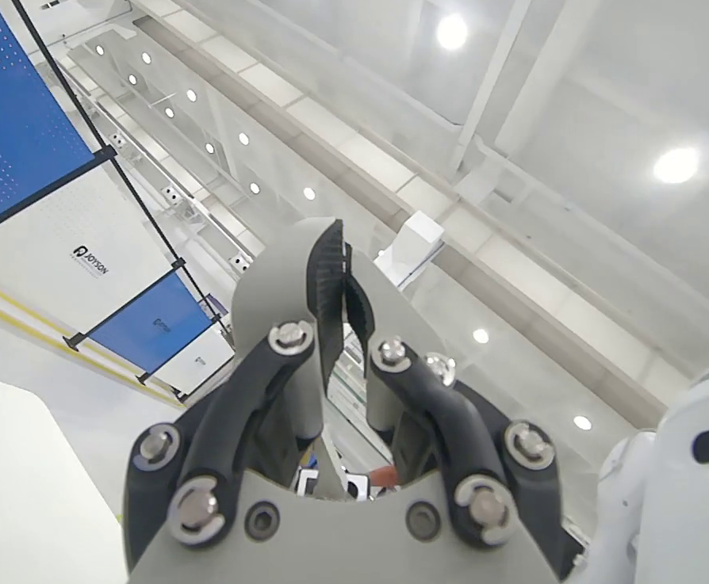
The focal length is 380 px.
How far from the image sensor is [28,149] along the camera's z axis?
1889 mm

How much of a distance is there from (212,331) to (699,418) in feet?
16.13

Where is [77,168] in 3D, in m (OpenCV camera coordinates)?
(-1.677, -0.740, 2.175)

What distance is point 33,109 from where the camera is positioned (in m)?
1.77

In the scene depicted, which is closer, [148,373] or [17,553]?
[17,553]

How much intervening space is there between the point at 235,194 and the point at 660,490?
8.14 metres

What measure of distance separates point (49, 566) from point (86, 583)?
0.06 m

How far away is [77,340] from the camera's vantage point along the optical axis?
10.480ft

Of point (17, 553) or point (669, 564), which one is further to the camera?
point (17, 553)

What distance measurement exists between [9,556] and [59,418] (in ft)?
7.30

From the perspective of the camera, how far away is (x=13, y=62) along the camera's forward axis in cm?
156.3

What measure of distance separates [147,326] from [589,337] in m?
4.67

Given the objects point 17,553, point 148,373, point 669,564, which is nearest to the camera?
point 669,564

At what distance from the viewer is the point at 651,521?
28.8 centimetres

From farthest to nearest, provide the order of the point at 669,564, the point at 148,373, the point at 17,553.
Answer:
the point at 148,373 > the point at 17,553 > the point at 669,564

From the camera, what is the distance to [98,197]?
2423mm

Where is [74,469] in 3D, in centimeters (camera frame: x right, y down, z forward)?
(-44.6, 28.4, 60.7)

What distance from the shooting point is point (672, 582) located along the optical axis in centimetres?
24.3

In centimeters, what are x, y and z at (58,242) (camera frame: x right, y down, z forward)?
(-196.5, -32.4, 243.0)

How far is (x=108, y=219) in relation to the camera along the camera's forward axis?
2.61 m

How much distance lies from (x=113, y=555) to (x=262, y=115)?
6.46 meters

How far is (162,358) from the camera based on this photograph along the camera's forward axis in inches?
176.07
